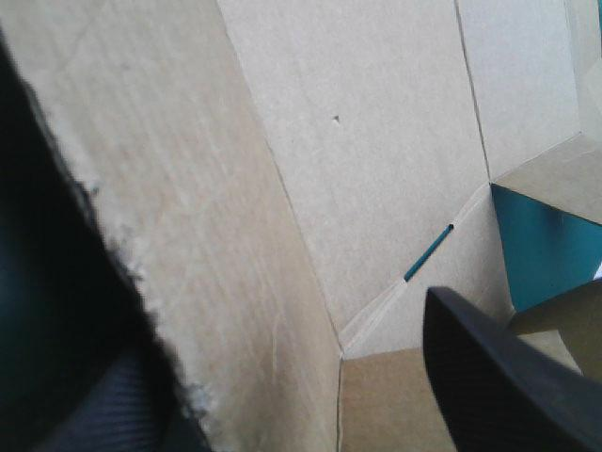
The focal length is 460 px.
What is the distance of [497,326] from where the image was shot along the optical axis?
0.095 meters

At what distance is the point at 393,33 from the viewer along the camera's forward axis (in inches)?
9.21

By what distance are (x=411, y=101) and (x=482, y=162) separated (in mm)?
90

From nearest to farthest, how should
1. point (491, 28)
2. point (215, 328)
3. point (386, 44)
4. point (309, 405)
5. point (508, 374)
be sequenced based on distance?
point (508, 374), point (215, 328), point (309, 405), point (386, 44), point (491, 28)

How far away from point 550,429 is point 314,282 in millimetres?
128

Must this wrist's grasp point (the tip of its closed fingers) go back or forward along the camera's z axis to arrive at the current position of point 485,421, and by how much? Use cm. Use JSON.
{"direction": "back", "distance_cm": 3.4}

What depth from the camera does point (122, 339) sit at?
93 millimetres

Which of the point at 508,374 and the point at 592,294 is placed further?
the point at 592,294

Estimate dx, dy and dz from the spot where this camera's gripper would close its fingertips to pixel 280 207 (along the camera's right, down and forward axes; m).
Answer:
(-0.008, -0.030, 0.049)

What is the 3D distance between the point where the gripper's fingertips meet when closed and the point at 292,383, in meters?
0.028

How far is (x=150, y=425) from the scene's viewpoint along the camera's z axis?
0.319ft

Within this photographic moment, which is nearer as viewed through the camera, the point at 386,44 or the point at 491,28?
the point at 386,44

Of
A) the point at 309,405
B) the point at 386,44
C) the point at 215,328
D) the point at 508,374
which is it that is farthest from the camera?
the point at 386,44

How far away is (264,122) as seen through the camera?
17.4cm

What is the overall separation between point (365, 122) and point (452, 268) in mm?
114

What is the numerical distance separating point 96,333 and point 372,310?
0.130m

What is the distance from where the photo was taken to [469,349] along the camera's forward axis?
91 mm

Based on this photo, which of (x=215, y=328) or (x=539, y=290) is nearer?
(x=215, y=328)

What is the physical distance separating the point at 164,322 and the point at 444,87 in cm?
23.1

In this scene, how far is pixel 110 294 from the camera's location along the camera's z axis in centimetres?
13.1

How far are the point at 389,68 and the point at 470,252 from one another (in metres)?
0.133

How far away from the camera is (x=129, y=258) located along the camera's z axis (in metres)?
0.084

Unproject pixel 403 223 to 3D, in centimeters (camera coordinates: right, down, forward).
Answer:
(5.4, 1.1, 24.0)

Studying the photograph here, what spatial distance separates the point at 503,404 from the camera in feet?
0.257

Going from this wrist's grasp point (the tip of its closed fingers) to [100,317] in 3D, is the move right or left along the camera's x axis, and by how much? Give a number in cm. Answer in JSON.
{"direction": "left", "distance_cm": 5.6}

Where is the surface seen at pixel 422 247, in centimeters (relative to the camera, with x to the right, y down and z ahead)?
(6.8, 2.4, 25.4)

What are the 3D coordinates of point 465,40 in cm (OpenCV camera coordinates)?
(10.3, -9.9, 28.7)
